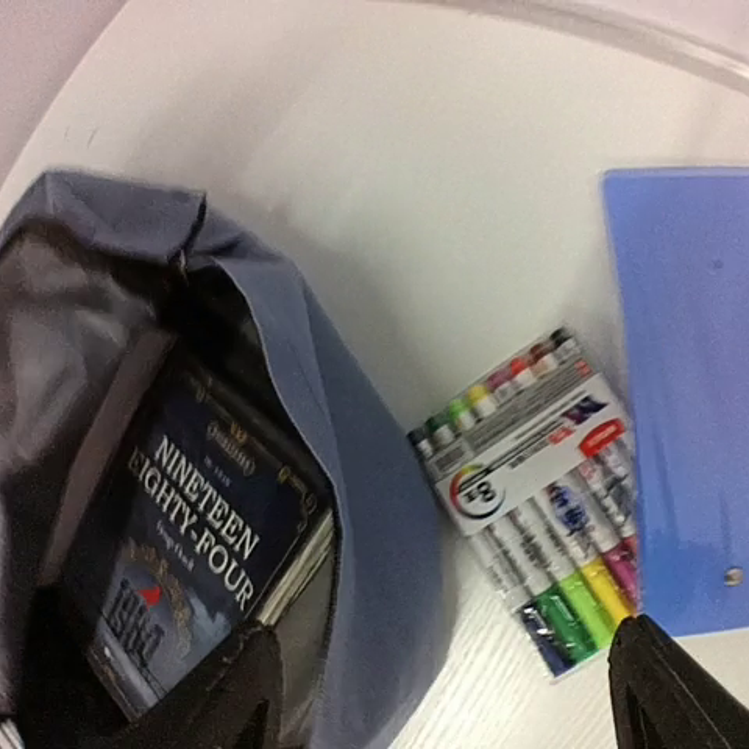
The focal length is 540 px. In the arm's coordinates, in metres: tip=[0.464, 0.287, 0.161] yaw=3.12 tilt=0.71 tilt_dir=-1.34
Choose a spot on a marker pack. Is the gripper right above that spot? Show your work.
Marker pack: at (532, 498)
Where the gripper would land: (526, 555)
Error right in the picture ≈ 0.003 m
Error up in the picture ≈ 0.027 m
Picture right, in the arm's axes = (cos(yaw), sin(yaw)) = (cos(3.12), sin(3.12)) = (-1.000, 0.022)
Picture up, in the arm's axes = (-sin(yaw), cos(yaw)) = (-0.022, -1.000)
Move = error right · picture right + error up · picture up = 0.003 · (-1.000, 0.022) + 0.027 · (-0.022, -1.000) = (-0.004, -0.027) m
New position = tip + move = (0.464, 0.287) + (-0.004, -0.027) = (0.460, 0.260) m
Length of the move = √((-0.004)² + (-0.027)²) = 0.027 m
Lined up (within 0.02 m)? 0.027 ≥ 0.02, so no
